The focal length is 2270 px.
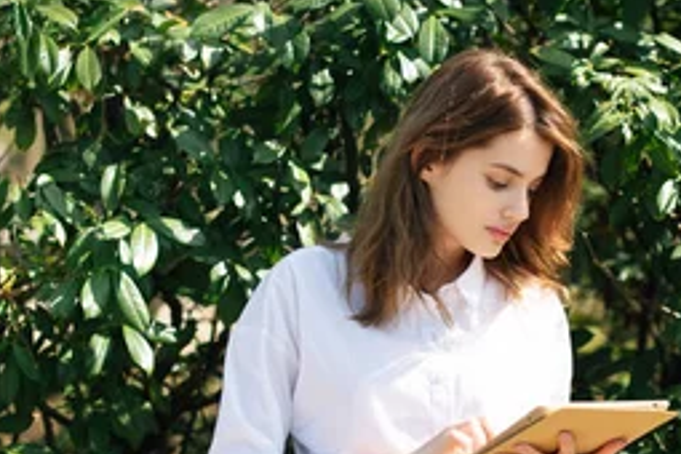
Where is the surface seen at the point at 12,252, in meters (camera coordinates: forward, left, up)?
(4.27, 0.61, -0.05)

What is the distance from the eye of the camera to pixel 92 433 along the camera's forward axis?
4.28 m

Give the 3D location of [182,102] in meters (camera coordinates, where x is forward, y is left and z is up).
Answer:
(4.41, 0.30, 0.24)

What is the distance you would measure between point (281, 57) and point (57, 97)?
0.45 metres

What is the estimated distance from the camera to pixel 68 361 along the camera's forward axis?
4.17m

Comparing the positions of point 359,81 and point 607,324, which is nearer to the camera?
point 359,81

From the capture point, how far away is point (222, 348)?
4559 millimetres

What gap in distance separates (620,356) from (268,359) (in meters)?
1.31

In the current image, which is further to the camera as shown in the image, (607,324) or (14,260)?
(607,324)

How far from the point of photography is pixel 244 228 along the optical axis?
431 centimetres

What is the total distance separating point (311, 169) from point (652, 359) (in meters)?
0.81

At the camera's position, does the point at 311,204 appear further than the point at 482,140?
Yes

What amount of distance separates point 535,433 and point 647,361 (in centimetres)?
127

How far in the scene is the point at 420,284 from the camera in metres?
3.75

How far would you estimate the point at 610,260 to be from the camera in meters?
4.82

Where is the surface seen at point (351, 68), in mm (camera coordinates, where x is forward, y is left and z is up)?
(4301, -20, 300)

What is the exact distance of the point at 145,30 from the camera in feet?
14.2

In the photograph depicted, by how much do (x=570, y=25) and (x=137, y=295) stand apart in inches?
39.9

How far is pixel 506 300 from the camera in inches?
151

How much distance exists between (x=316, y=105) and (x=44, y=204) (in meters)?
0.57

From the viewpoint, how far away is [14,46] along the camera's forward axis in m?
4.17

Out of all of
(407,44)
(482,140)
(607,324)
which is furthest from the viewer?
(607,324)

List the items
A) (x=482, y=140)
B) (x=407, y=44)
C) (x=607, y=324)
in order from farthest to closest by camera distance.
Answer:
(x=607, y=324) → (x=407, y=44) → (x=482, y=140)
